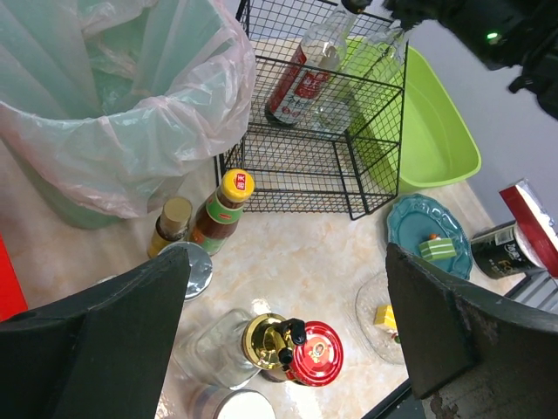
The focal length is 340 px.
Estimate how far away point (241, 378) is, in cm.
27.2
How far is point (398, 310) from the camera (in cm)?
12.9
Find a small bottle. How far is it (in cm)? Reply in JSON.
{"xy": [215, 222], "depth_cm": 38.6}
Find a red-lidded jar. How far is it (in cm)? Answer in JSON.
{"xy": [316, 364], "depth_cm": 35.7}
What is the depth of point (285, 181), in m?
0.601
